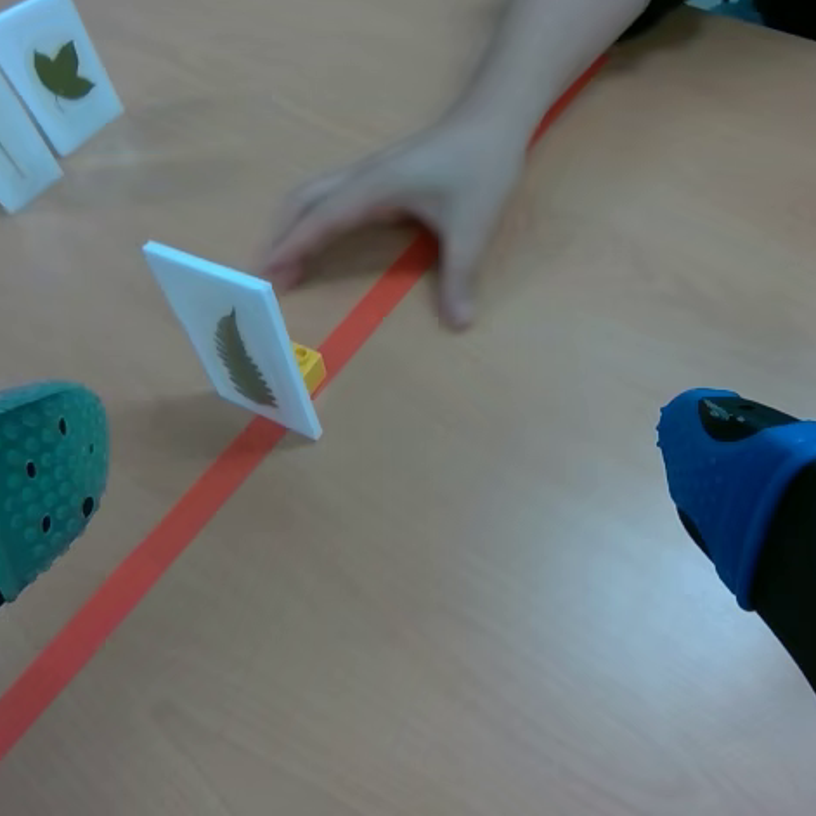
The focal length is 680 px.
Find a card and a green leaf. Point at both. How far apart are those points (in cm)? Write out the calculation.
Card: pixel (40, 44), depth ≈ 42.8 cm
Green leaf: pixel (243, 373), depth ≈ 33.2 cm
Difference in the image plane ≈ 26.8 cm
Depth difference = 42.8 - 33.2 = 9.6 cm
Total distance = √(difference in the image plane² + depth difference²) = √(26.8² + 9.6²) = 28.5 cm
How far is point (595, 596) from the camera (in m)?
0.32
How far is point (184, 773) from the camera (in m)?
0.28
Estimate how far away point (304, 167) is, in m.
0.47
